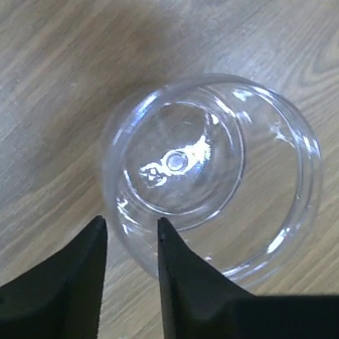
the point at (0, 282) range from camera: 0.190m
estimated depth of the point at (26, 318): 0.055m
camera range to the point at (60, 245): 0.195m
farther from lens, the point at (192, 258) or the point at (16, 213): the point at (16, 213)
measured depth of the point at (244, 217): 0.221m
range to the point at (300, 239): 0.235m
